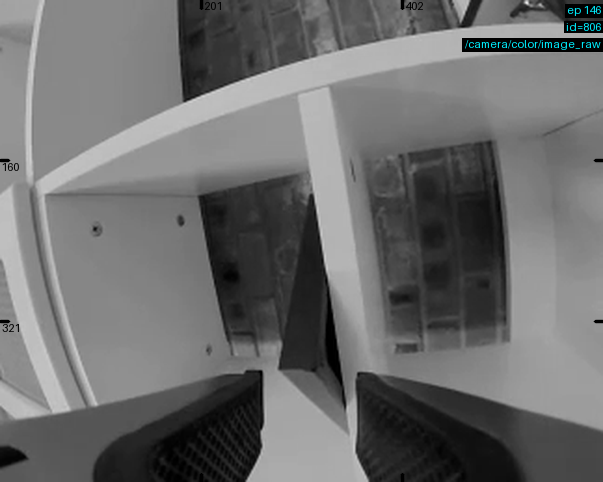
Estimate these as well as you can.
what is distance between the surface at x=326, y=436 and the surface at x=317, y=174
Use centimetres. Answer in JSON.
{"answer_cm": 24.6}
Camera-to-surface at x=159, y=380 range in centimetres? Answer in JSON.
{"answer_cm": 27.8}
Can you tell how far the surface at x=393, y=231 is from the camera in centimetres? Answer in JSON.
{"answer_cm": 40.2}
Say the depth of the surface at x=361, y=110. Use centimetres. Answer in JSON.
{"answer_cm": 15.2}
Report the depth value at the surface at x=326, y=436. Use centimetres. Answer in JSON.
{"answer_cm": 23.7}
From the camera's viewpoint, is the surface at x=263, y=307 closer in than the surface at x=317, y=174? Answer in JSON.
{"answer": false}
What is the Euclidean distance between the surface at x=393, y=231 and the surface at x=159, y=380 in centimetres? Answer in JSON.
{"answer_cm": 36.2}
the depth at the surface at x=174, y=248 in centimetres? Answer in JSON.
{"answer_cm": 33.8}
